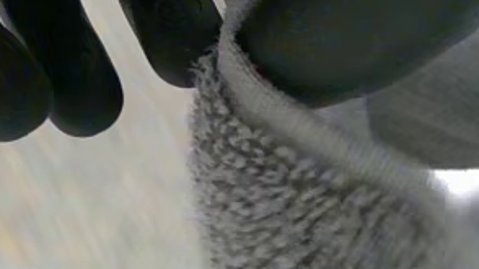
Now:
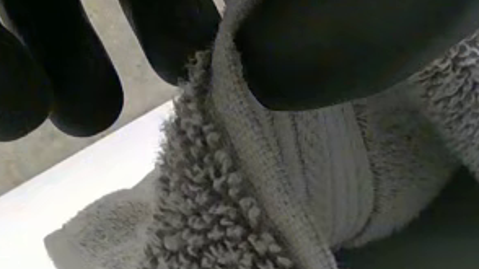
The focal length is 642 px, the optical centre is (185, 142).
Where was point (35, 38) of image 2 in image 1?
on the gripper
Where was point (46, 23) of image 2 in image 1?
on the gripper
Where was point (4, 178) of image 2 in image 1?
out of view
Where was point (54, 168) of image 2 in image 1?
out of view
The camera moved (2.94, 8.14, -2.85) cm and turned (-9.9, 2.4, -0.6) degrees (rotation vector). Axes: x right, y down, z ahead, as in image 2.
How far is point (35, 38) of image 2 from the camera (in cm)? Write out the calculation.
Match in image 1: it moves with the camera, so can't triangulate
Depth by eye: about 13.9 cm
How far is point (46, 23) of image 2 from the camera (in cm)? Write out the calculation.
Match in image 1: it moves with the camera, so can't triangulate
Depth by eye: about 13.9 cm
